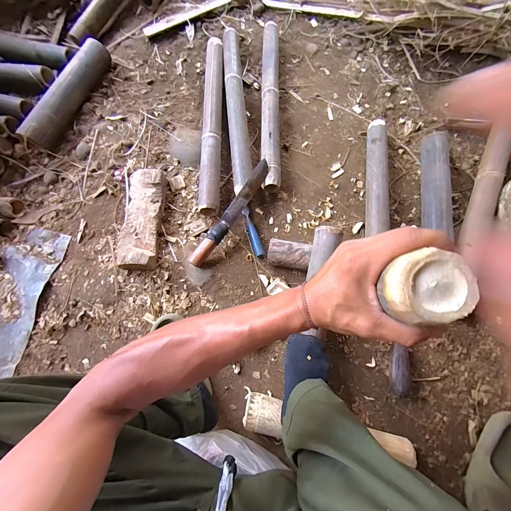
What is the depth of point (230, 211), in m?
0.67
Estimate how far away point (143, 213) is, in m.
0.69
